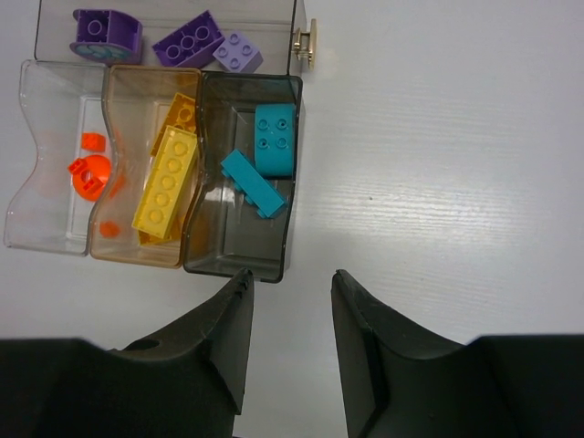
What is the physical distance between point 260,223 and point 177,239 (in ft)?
0.251

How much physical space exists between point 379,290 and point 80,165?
307mm

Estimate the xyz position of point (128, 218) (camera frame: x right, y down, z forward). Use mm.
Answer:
(-156, -3, 331)

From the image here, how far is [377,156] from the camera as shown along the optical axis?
12.88 inches

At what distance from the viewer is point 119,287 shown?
354 millimetres

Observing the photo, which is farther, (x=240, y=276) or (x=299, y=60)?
(x=299, y=60)

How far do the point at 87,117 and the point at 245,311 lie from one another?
339 mm

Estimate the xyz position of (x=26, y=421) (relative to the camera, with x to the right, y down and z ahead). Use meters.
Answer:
(-0.022, 0.017, 0.029)

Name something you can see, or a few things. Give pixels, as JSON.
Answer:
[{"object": "clear tray", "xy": [229, 241]}]

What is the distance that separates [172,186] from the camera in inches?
12.03

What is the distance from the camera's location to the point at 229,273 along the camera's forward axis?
0.913ft

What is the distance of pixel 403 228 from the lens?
0.323 metres

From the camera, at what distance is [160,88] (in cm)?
32.3

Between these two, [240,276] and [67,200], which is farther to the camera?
[67,200]

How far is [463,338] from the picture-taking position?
314mm

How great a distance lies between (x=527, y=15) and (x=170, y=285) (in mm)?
411

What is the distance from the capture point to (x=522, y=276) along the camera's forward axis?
31.0 centimetres

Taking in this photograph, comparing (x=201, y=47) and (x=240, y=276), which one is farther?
(x=201, y=47)
